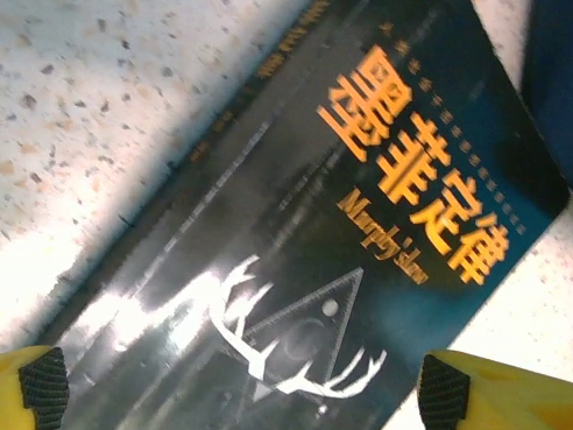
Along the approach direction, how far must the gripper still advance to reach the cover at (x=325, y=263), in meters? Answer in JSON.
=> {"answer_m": 0.059}
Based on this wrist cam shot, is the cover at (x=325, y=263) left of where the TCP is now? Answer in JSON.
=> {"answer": false}
